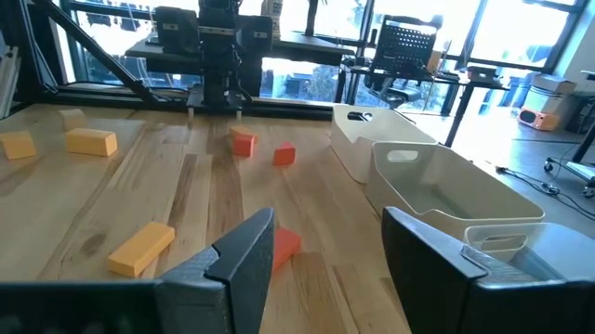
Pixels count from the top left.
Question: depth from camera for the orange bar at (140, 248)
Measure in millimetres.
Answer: About 289 mm

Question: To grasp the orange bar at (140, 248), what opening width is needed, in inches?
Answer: About 1.3 in

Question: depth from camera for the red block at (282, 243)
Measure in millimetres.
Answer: About 325 mm

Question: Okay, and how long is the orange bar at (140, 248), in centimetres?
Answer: About 6.4 cm

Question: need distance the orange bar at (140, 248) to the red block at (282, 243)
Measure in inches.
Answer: About 5.5 in

